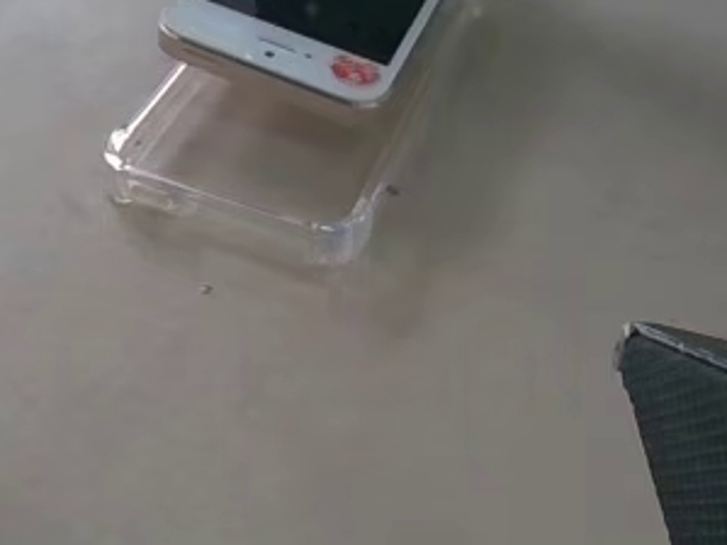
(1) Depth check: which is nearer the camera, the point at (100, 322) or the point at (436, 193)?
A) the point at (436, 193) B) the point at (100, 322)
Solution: B
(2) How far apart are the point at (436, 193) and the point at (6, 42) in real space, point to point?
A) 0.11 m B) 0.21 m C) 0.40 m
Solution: A
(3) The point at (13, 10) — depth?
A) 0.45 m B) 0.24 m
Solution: B
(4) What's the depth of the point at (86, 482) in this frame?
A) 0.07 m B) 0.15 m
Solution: B
